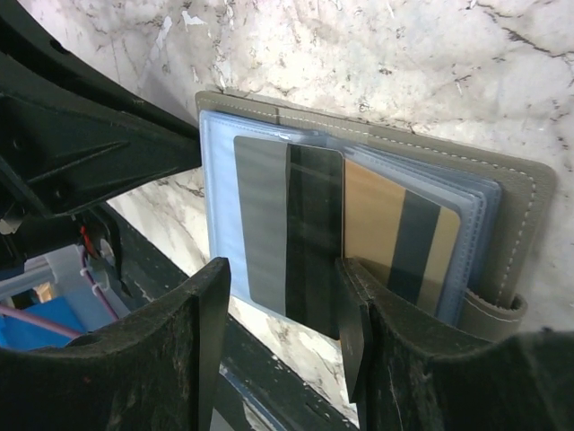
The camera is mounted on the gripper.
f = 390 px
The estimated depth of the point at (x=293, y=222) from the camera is 6.3 inches.
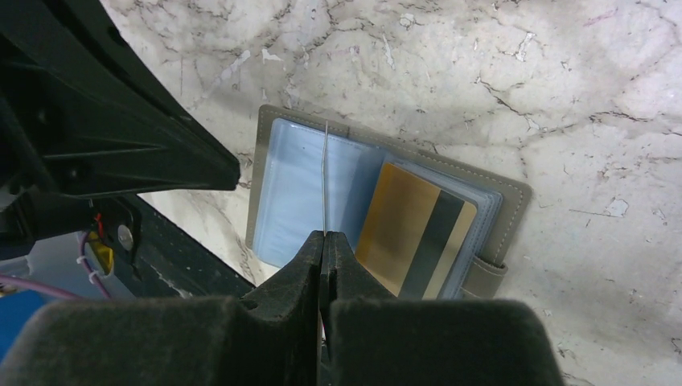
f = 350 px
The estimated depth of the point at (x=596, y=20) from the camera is 5.4 inches.
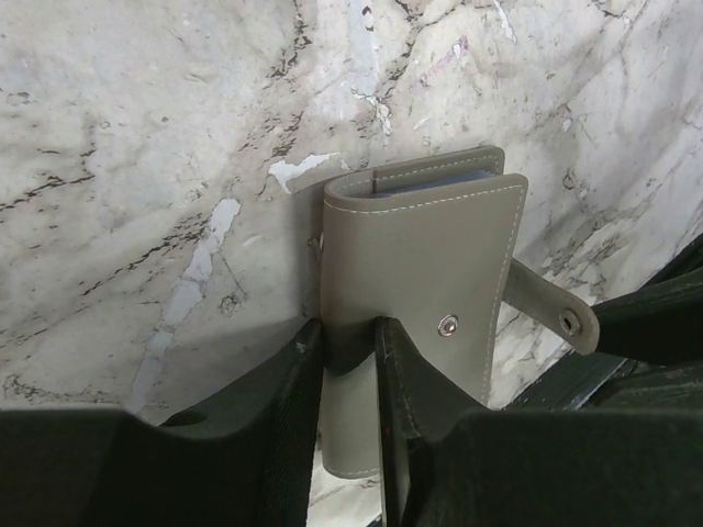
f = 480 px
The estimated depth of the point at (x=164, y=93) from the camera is 4.0 inches.
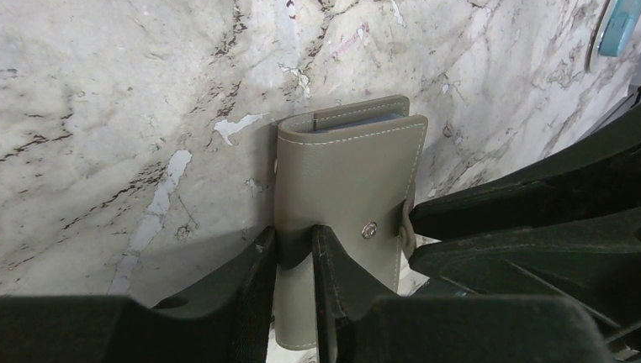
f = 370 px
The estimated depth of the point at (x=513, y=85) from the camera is 10.3 inches.
